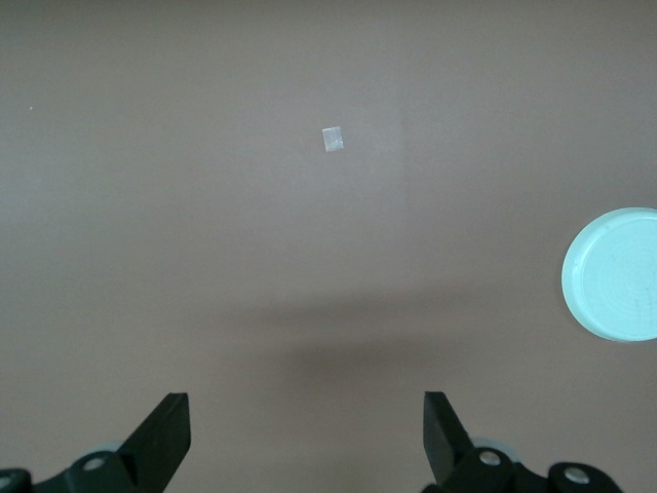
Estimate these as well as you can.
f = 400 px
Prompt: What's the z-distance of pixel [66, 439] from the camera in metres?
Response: Close to 0.597 meters.

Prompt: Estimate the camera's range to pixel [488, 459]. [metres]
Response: 0.103 meters from the camera.

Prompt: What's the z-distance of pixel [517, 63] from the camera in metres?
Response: Estimated at 0.500 meters.

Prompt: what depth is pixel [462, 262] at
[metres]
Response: Pixel [462, 262] sits about 0.535 meters away.

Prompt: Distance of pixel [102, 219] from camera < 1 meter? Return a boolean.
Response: true

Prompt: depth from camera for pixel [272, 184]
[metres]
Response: Roughly 0.535 meters from the viewpoint.

